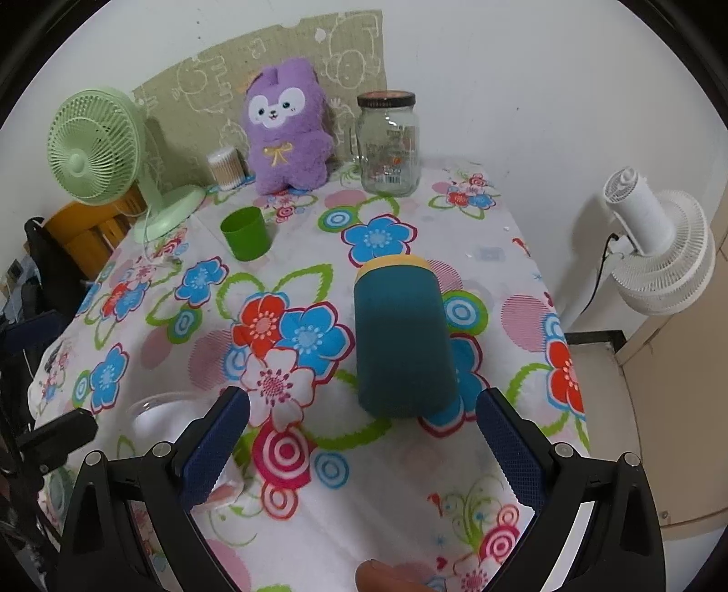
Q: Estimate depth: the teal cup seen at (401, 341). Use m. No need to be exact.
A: 0.17
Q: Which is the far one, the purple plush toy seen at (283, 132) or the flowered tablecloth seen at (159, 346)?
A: purple plush toy
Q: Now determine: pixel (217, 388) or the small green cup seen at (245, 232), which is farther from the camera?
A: small green cup seen at (245, 232)
